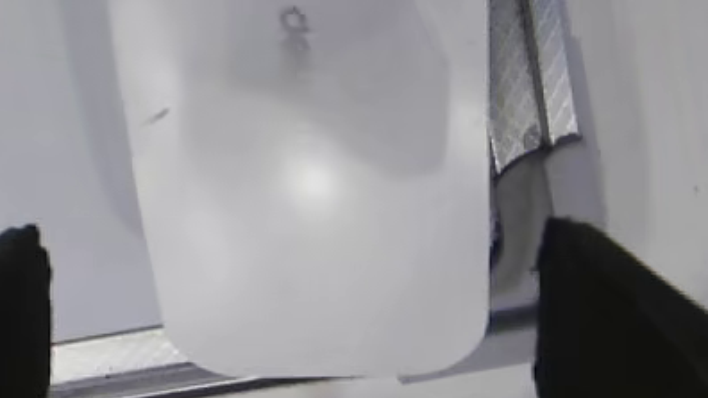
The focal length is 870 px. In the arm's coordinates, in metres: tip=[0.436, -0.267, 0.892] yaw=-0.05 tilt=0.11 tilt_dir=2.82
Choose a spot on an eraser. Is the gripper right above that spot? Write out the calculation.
Eraser: at (294, 22)
Where the gripper would land: (303, 178)
Offset right in the image ~ -0.001 m
Offset up in the image ~ 0.028 m
Image right, in the arm's axes = (cos(yaw), sin(yaw)) = (cos(-0.05), sin(-0.05)) = (0.999, -0.050)
Image up, in the arm's axes = (-sin(yaw), cos(yaw)) = (0.050, 0.999)
Move = offset right * image right + offset up * image up = -0.001 * (0.999, -0.050) + 0.028 * (0.050, 0.999) = (0.000, 0.028) m
New position = tip + move = (0.436, -0.267) + (0.000, 0.028) = (0.436, -0.239) m
Length of the move = sqrt(0.000**2 + 0.028**2) = 0.028 m
Lined up (within 0.02 m)? 0.028 >= 0.02, so no
